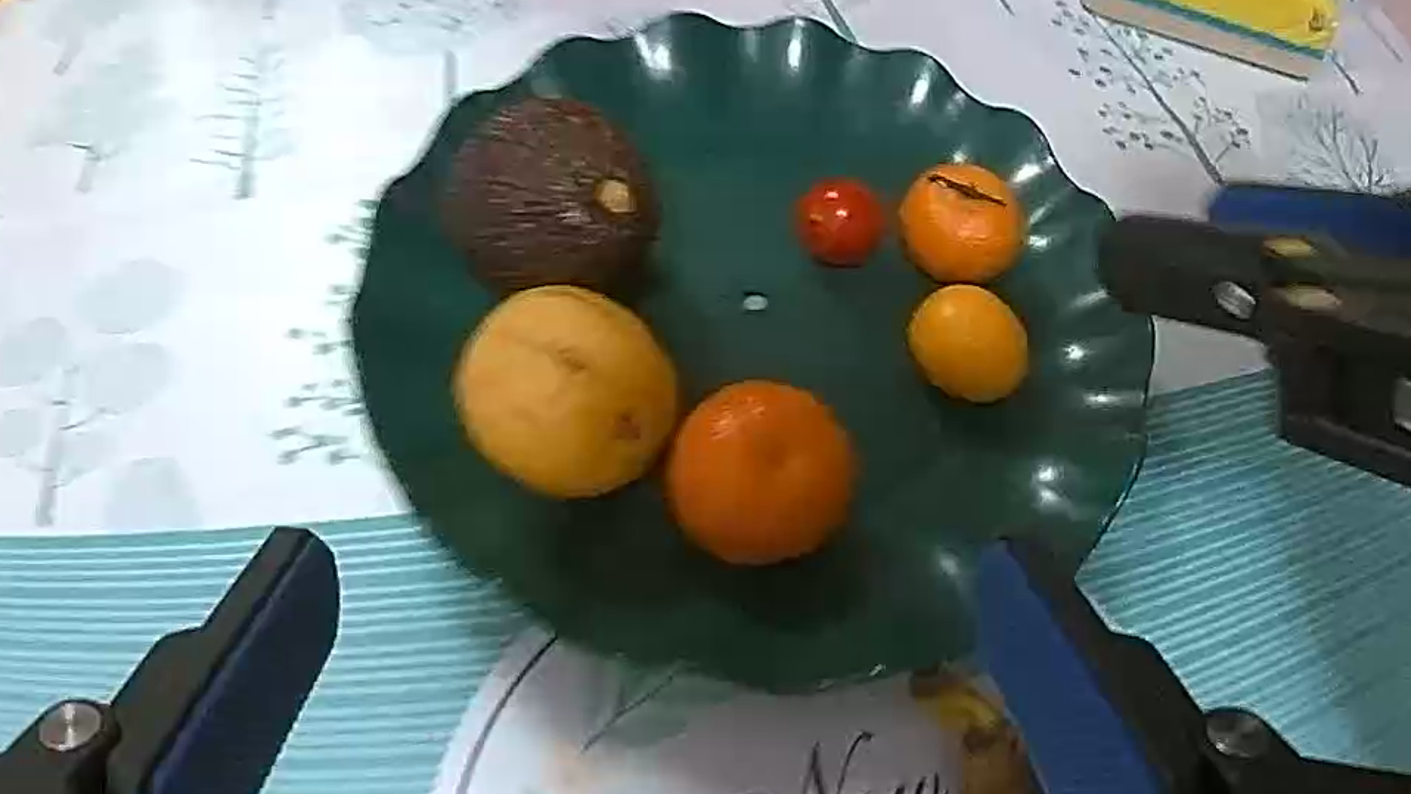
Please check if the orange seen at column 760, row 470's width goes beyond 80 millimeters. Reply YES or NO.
NO.

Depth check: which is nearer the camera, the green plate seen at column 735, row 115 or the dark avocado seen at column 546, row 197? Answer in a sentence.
Of the green plate seen at column 735, row 115 and the dark avocado seen at column 546, row 197, nearest the camera position is the dark avocado.

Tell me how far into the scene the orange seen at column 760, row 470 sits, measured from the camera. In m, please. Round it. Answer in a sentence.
The orange seen at column 760, row 470 appears at a camera distance of 0.21 meters.

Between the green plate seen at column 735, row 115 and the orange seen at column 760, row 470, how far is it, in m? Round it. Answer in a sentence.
The orange seen at column 760, row 470 and the green plate seen at column 735, row 115 are 0.16 meters apart.

